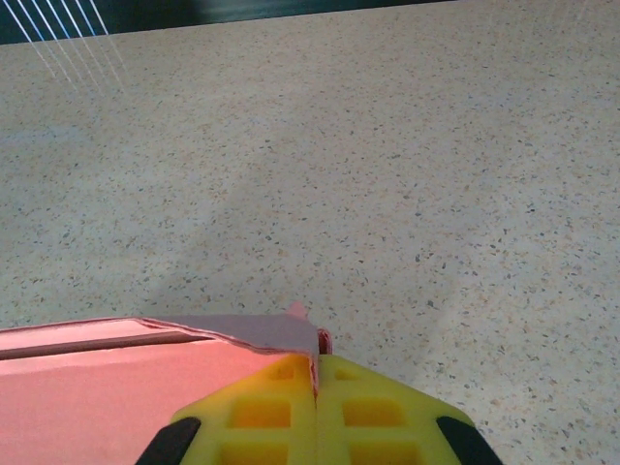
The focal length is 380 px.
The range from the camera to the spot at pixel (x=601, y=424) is 17.2 cm.
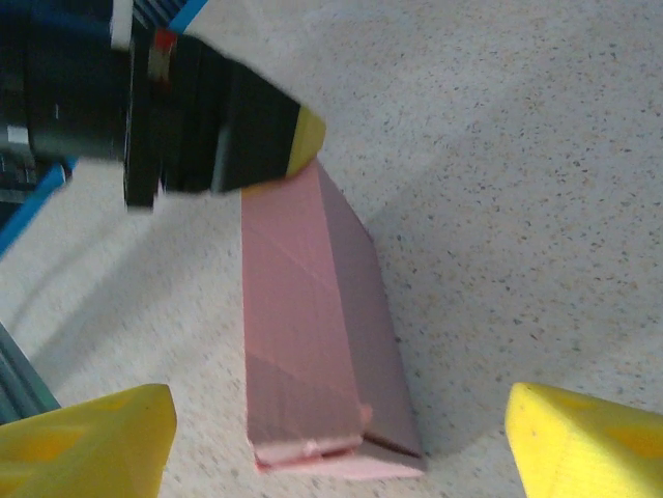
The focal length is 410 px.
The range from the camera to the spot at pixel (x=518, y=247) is 25.2 cm.
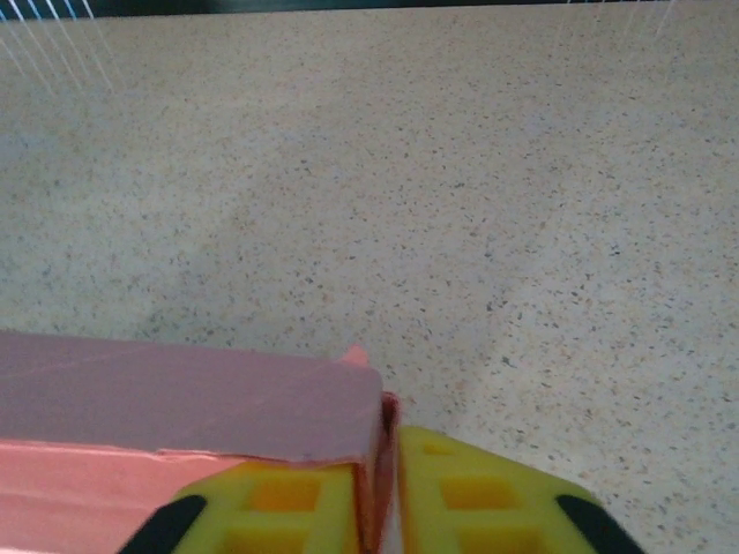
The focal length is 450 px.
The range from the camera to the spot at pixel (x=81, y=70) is 40.5 cm.
